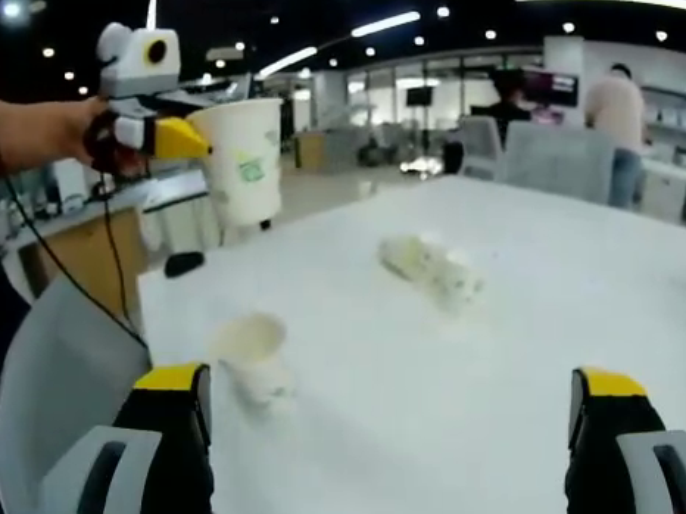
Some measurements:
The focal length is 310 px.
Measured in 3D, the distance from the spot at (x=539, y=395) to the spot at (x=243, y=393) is 31.2 cm.
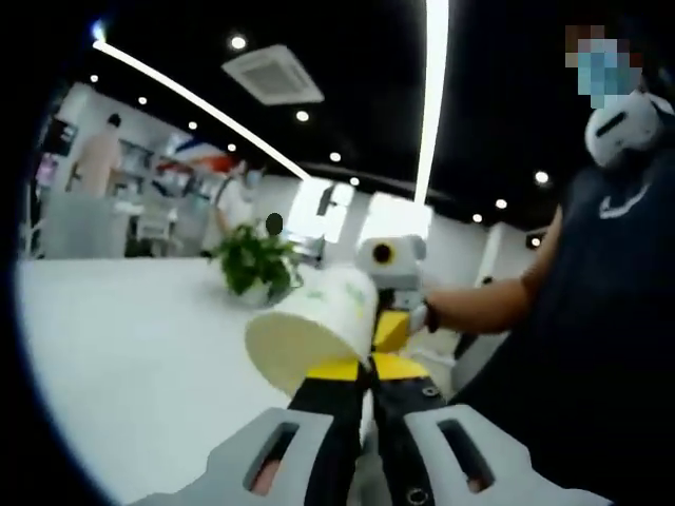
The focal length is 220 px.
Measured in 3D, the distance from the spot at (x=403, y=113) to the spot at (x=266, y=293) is 279.9 cm.
